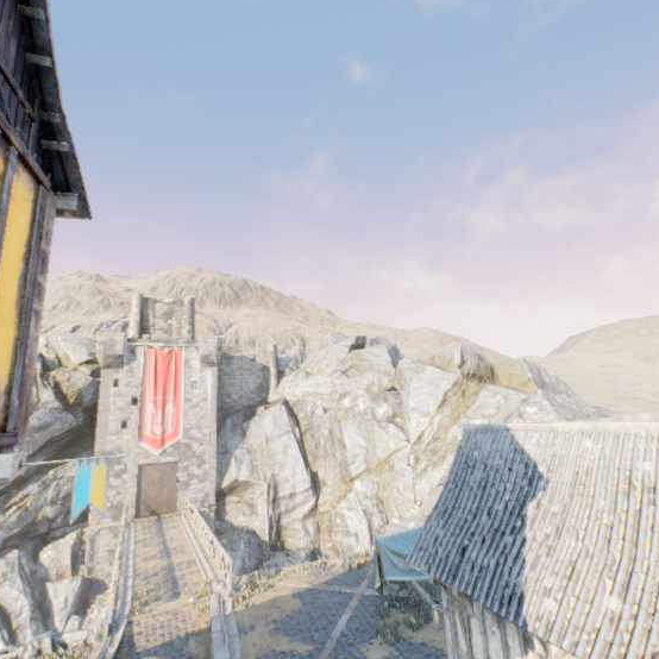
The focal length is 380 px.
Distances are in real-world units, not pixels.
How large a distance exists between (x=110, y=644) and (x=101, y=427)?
20.9 m

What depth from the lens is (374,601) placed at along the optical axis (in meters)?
14.8

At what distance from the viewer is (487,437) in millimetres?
10010

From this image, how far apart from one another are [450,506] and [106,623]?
13316mm

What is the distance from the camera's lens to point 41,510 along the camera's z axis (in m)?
29.4

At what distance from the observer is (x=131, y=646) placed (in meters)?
13.7

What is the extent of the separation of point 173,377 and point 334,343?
19.8 metres

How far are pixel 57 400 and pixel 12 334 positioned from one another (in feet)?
109

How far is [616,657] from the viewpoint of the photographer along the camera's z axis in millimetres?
5204

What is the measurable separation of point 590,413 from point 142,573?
32.7m

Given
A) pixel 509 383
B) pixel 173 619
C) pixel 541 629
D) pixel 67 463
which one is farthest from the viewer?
pixel 509 383

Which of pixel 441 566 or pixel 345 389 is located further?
pixel 345 389

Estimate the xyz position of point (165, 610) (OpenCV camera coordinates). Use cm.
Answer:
(-630, 1091, 1550)

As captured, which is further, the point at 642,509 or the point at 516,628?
the point at 516,628

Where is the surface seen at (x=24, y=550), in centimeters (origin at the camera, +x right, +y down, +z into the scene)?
(-2149, 1556, 2858)

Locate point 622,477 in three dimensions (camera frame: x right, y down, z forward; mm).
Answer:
(5305, 2666, 6702)

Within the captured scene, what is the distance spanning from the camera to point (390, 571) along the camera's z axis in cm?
1143

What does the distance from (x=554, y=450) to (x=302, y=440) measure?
3069 centimetres

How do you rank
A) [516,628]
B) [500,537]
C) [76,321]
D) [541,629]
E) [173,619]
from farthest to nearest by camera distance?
[76,321]
[173,619]
[500,537]
[516,628]
[541,629]

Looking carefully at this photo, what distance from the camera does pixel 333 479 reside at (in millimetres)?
33331

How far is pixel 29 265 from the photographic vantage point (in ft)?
14.0

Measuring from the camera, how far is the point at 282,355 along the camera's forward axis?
145 feet

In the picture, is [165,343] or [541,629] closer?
[541,629]
